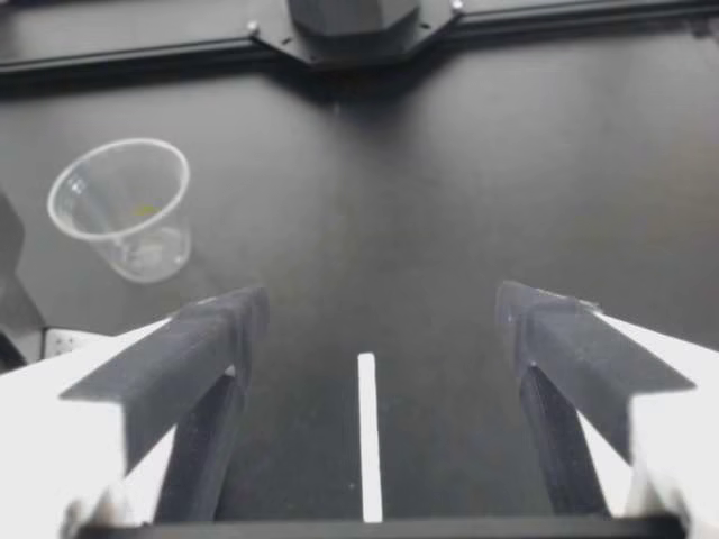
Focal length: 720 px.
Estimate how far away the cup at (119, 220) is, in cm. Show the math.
True size ≈ 9.3 cm
Edge pixels: (119, 140), (119, 274)
Size in the image = 274 − 140 = 134 px
Distance = focal length × true size ÷ size in the image = 720 × 9.3 ÷ 134 = 50.0 cm
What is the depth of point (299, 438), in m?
0.419
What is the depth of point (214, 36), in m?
0.652
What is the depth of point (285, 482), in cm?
40.4
